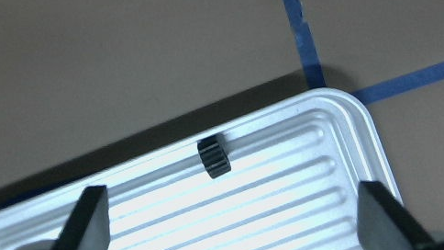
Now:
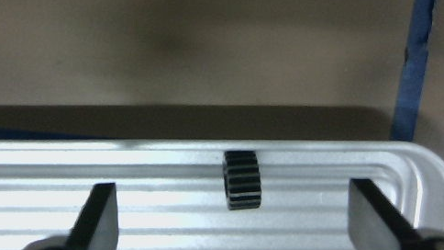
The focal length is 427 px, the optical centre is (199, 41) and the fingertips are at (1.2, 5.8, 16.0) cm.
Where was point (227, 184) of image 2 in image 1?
[203, 162]
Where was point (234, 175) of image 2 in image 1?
[204, 155]
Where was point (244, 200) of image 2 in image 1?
[216, 169]
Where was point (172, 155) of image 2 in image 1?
[168, 158]
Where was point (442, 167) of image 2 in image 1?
[348, 96]
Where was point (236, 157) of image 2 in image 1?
[202, 143]
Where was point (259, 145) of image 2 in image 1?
[220, 128]
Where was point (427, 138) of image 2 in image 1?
[335, 79]
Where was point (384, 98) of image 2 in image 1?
[293, 65]
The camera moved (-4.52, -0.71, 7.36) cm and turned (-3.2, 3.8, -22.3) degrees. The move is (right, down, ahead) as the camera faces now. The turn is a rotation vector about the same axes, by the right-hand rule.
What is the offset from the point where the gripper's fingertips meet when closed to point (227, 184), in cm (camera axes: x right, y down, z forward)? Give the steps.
Same point in image 1: (203, 162)
Lens distortion: small
Without the rotation = (203, 162) rotated by (3.2, -3.8, 22.3) degrees = (134, 125)
Disparity in x = 134 - 227 = -93 px
Pixels from centre = 134 - 199 = -65 px
Depth = (focal length × move right - pixels from centre × move ahead) / disparity = (427 × (-4.52) - (-65) × 7.36) / (-93) = (-1930.04 - (-478.4)) / (-93) = -1451.64 / (-93) = 15.6 cm
Right of the camera = (x - centre x) × depth / focal length = (227 - 199) × 15.6 / 427 = 1.0 cm
Down from the camera = (y - centre y) × depth / focal length = (184 - 41) × 15.6 / 427 = 5.2 cm
From the fingertips = (right, down, depth) - fingertips = (1.0, 5.2, 15.6) - (1.2, 5.8, 16.0) = (-0.2, -0.6, -0.4) cm
If I closed now, would that point be between the fingertips? yes
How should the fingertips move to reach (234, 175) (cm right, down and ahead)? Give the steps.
Same point in image 1: (204, 155)
Lens distortion: small
Without the rotation = (204, 155) rotated by (3.2, -3.8, 22.3) degrees = (138, 119)
Disparity in x = 138 - 234 = -96 px
Pixels from centre = 138 - 199 = -61 px
Depth = (focal length × move right - pixels from centre × move ahead) / disparity = (427 × (-4.52) - (-61) × 7.36) / (-96) = (-1930.04 - (-448.96)) / (-96) = -1481.08 / (-96) = 15.4 cm
Right of the camera = (x - centre x) × depth / focal length = (234 - 199) × 15.4 / 427 = 1.3 cm
Down from the camera = (y - centre y) × depth / focal length = (175 - 41) × 15.4 / 427 = 4.8 cm
From the fingertips = (right, down, depth) - fingertips = (1.3, 4.8, 15.4) - (1.2, 5.8, 16.0) = (0.1, -1.0, -0.6) cm
If I closed now, would that point be between the fingertips? maybe
